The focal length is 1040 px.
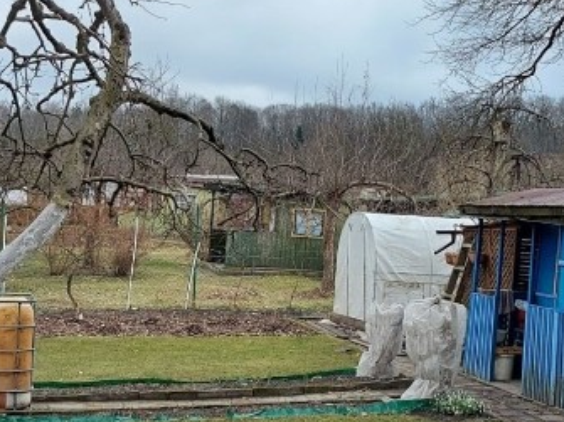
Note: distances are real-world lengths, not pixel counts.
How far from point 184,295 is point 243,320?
558 cm

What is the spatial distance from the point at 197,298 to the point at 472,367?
38.4 ft

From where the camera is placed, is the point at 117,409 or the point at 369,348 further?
the point at 369,348

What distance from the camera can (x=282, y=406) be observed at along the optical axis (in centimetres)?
1258

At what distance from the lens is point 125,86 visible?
297 inches

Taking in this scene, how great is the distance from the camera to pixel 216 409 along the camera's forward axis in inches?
492

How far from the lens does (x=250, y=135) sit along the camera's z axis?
53565 millimetres

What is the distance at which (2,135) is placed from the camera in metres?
9.05

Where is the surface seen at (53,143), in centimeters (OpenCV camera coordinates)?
(-184, -54, 864)

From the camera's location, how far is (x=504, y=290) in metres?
15.3

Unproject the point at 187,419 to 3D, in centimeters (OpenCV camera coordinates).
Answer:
(-104, 234, 1170)

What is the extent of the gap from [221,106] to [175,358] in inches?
1934

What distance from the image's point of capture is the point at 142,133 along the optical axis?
1020 centimetres

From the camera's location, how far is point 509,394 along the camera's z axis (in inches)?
545

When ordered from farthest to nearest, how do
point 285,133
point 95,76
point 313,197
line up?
point 285,133, point 313,197, point 95,76

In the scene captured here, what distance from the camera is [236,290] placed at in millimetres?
28269

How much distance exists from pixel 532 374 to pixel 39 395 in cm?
623

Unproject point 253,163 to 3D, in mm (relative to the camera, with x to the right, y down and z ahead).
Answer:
(-255, -431, 9599)

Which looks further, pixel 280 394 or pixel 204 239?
pixel 204 239

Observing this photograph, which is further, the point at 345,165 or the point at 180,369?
the point at 345,165

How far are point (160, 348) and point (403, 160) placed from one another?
24.1 meters

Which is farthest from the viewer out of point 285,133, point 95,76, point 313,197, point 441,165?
point 285,133

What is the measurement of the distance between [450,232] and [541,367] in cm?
510
